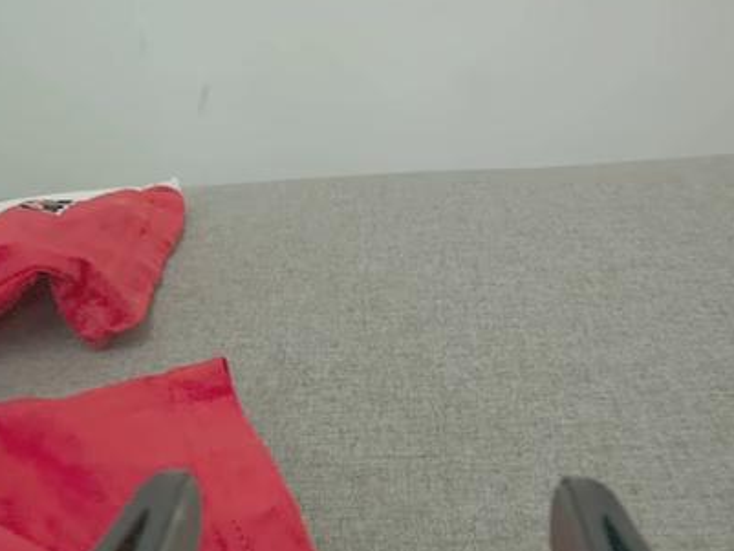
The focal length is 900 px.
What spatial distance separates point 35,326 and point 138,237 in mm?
50

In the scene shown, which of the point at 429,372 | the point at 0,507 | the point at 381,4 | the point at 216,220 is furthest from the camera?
the point at 381,4

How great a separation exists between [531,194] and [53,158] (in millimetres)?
363

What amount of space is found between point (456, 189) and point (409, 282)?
102 millimetres

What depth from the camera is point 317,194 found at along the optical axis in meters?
0.400

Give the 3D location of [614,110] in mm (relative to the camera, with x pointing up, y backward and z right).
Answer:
(107, -604, 161)

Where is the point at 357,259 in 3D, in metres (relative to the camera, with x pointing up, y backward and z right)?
(0.005, -0.333, -0.003)

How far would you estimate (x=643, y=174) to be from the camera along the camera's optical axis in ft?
1.355

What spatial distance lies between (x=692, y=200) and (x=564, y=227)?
6.4cm

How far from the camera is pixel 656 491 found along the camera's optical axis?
0.217 meters

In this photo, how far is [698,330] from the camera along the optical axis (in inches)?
11.02

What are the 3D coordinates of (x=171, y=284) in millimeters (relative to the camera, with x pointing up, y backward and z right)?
(-4, -322, -69)

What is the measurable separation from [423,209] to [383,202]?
0.064ft

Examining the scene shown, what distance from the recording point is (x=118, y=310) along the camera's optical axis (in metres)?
0.278

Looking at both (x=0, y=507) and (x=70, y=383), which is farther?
(x=70, y=383)

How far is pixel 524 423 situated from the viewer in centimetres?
24.0

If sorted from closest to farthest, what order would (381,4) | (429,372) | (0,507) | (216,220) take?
1. (0,507)
2. (429,372)
3. (216,220)
4. (381,4)

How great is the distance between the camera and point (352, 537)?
20.8 centimetres

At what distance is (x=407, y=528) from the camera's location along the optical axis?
20.9 centimetres

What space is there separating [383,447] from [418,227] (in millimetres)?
141

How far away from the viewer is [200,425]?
234 millimetres

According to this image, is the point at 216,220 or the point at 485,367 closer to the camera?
the point at 485,367

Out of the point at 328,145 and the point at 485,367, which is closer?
the point at 485,367
